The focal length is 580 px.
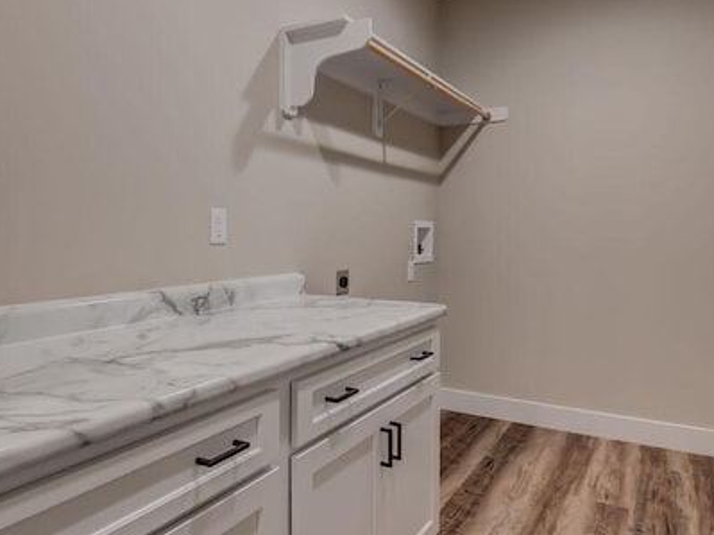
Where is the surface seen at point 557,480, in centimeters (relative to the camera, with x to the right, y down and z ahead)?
(84, 89, 254)

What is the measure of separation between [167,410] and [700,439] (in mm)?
2846

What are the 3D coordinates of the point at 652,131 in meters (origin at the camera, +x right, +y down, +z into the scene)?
(1.46, -0.68, 2.89)

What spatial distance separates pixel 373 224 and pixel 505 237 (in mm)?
940

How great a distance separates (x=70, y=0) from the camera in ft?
4.28

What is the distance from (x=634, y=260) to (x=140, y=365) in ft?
8.65

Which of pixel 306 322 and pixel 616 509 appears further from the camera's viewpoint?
pixel 616 509

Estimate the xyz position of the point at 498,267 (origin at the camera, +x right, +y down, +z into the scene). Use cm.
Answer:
(79, -1, 330)

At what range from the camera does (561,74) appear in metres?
3.07

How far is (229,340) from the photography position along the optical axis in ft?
4.17

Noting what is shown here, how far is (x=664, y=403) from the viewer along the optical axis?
2952mm

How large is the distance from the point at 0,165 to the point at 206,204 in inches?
24.0

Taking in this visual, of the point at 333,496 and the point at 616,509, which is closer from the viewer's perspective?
the point at 333,496

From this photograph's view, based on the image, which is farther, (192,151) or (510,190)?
(510,190)

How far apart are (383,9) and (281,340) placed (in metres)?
2.05

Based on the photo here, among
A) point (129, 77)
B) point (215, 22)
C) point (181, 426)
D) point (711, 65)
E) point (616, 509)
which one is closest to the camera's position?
point (181, 426)

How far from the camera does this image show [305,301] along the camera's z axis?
6.49 ft

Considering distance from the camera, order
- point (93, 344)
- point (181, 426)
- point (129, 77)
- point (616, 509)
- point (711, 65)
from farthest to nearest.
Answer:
point (711, 65) → point (616, 509) → point (129, 77) → point (93, 344) → point (181, 426)

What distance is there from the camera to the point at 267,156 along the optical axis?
1964 mm

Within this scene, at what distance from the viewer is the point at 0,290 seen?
3.96 feet

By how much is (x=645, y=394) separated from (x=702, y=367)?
11.4 inches

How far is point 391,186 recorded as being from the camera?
2.87 meters

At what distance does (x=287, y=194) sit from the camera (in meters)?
2.08
